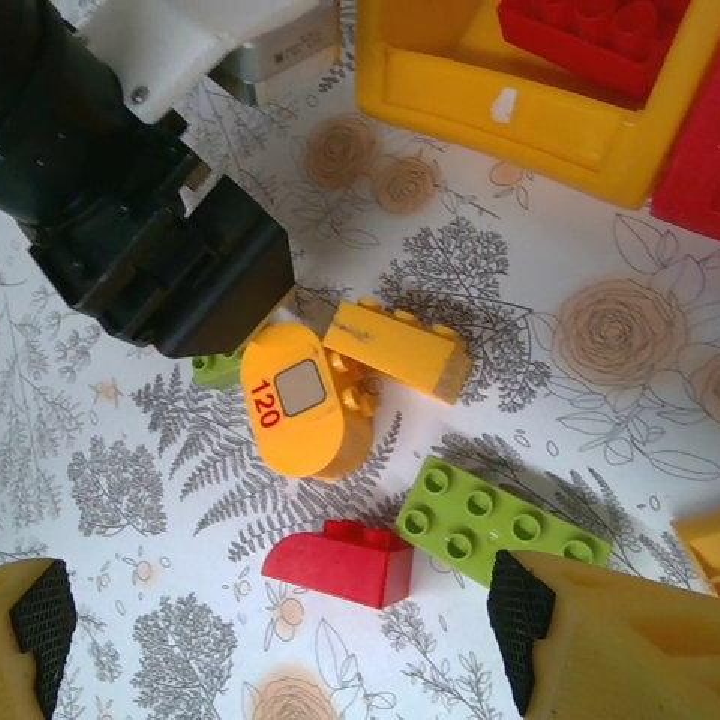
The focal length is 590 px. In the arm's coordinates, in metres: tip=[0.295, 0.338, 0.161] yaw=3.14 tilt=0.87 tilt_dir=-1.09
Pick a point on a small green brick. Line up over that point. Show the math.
Small green brick: pixel (455, 516)
Spot straight below the gripper: (456, 559)
Error right in the image ≈ 0.001 m
Error up in the image ≈ 0.014 m
Image right, in the arm's axes = (cos(yaw), sin(yaw)) = (cos(3.14), sin(3.14)) = (-1.000, 0.002)
Image up, in the arm's axes = (-sin(yaw), cos(yaw)) = (-0.002, -1.000)
Move = error right * image right + error up * image up = 0.001 * (-1.000, 0.002) + 0.014 * (-0.002, -1.000) = (-0.001, -0.014) m
New position = tip + move = (0.295, 0.338) + (-0.001, -0.014) = (0.294, 0.324) m
Length of the move = sqrt((-0.001)^2 + (-0.014)^2) = 0.014 m
Lined up to begin with (within 0.02 m)? 0.014 < 0.02, so yes
